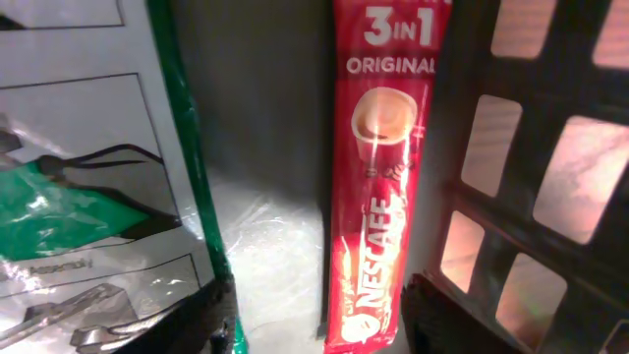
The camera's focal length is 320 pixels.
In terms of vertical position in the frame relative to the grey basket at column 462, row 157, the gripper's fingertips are further down.
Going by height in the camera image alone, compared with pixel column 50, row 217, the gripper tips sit lower.
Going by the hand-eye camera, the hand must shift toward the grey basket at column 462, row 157 up.
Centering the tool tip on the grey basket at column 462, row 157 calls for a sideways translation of 1.8 inches right.
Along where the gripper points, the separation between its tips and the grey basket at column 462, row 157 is 0.8 inches.
